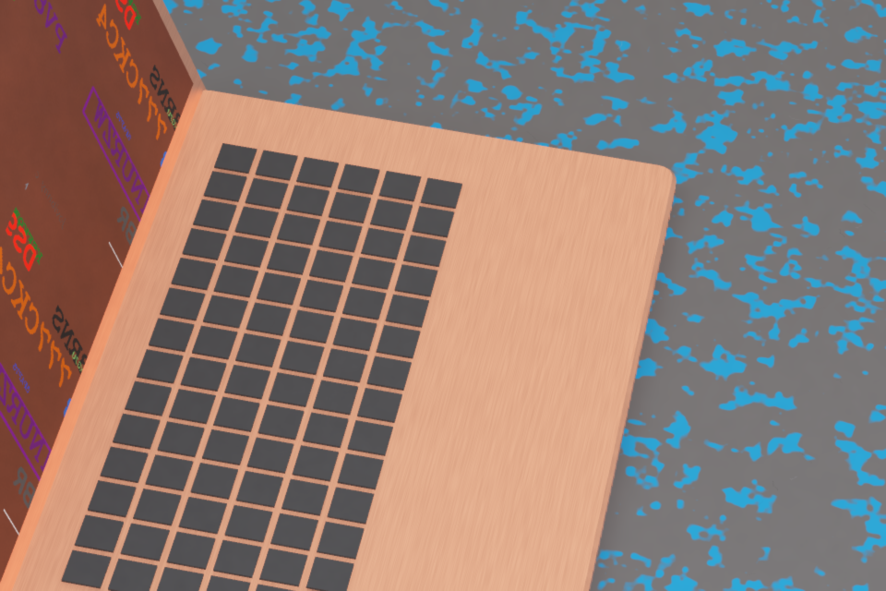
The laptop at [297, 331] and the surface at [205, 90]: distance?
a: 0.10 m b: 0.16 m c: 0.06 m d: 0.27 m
b
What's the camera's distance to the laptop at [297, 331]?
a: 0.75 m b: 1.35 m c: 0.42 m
b
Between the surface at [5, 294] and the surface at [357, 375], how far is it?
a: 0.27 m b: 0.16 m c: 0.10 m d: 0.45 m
b
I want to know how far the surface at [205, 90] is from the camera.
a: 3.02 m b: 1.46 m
b
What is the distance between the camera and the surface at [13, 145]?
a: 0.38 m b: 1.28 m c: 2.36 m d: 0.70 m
b
